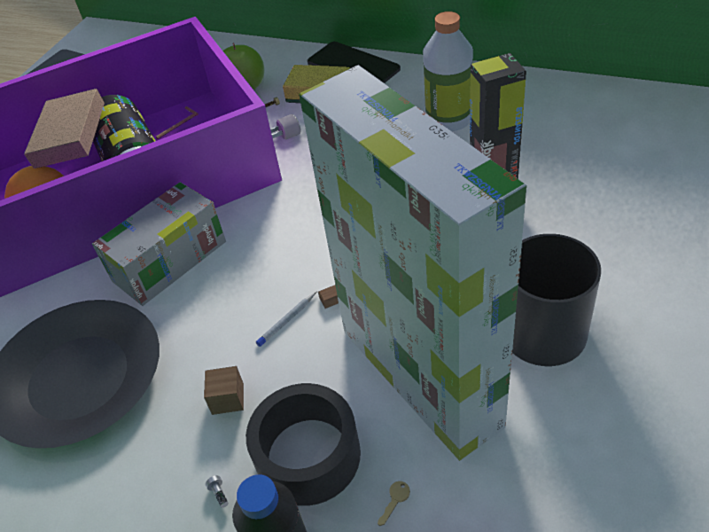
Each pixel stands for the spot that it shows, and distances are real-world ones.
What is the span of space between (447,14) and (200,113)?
39.4 cm

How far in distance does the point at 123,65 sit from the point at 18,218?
0.314 meters

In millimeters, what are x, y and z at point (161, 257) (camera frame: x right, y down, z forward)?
(-218, -10, 836)

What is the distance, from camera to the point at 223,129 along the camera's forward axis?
881 mm

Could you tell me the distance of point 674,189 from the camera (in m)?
0.886

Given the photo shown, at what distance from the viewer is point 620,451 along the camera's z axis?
668mm

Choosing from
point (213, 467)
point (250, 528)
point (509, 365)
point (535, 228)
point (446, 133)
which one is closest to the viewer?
point (446, 133)

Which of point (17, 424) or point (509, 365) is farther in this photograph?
point (17, 424)

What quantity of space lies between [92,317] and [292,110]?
16.92 inches

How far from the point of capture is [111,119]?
3.195 feet

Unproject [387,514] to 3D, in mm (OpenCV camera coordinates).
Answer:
(29, 218, 648)

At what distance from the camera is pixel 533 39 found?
105.4 cm

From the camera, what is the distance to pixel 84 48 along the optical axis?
1.264 m

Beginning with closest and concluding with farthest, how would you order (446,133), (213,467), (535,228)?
(446,133) < (213,467) < (535,228)

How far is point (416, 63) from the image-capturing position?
1126mm

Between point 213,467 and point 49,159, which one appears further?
point 49,159

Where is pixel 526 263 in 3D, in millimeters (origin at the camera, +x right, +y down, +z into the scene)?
(174, -2, 744)

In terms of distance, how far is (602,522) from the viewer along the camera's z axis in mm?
627

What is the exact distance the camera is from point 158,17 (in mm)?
1279

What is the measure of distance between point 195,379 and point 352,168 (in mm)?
335

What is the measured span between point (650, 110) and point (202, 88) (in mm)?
642

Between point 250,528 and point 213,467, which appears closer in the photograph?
point 250,528

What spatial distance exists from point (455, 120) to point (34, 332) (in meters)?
0.586
